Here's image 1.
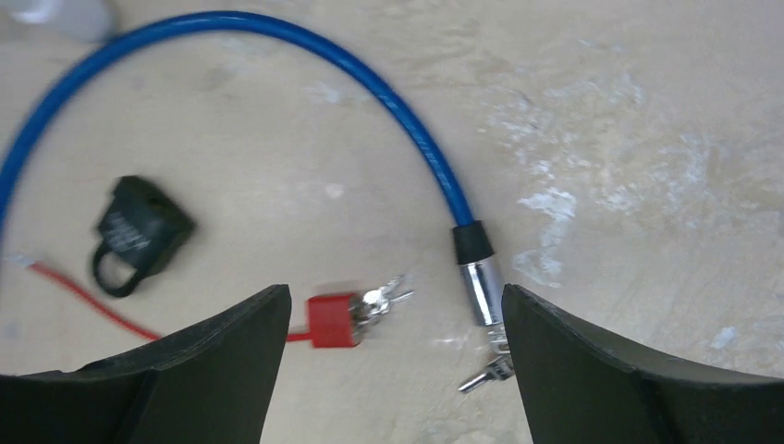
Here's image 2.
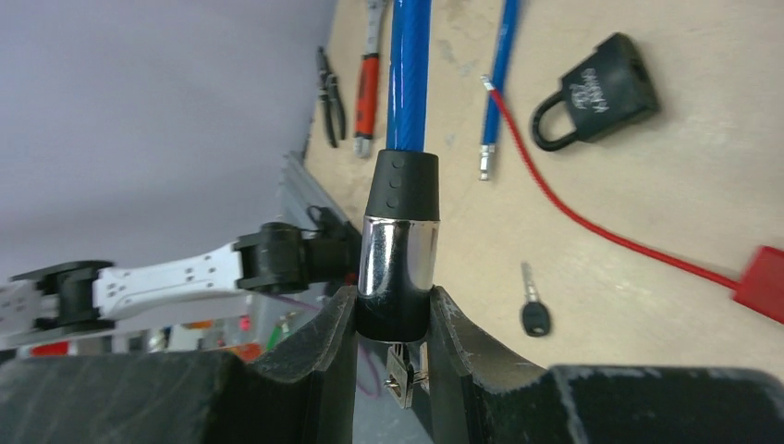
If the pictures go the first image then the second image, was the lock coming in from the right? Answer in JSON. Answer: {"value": "no"}
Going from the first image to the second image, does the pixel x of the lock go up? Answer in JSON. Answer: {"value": "yes"}
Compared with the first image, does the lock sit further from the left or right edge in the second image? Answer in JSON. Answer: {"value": "left"}
